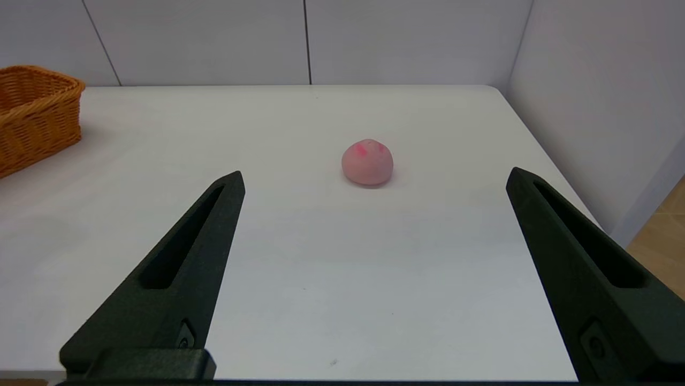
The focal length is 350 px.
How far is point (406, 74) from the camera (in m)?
0.652
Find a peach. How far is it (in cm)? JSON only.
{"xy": [367, 162], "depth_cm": 40.0}
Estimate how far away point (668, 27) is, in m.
0.311
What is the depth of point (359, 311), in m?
0.291
